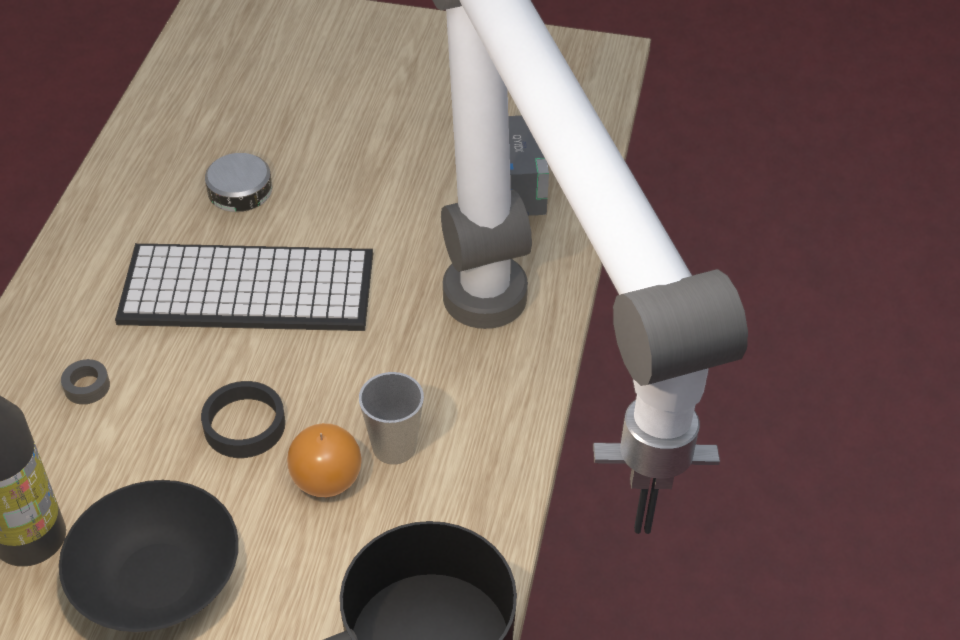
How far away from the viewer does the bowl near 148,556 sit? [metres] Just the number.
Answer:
1.48
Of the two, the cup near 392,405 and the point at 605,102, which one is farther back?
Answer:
point at 605,102
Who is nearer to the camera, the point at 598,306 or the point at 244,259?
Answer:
point at 244,259
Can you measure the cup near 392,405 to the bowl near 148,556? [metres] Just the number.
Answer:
0.31
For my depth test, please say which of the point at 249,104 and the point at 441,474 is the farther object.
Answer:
point at 249,104
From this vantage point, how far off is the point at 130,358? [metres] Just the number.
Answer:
1.67
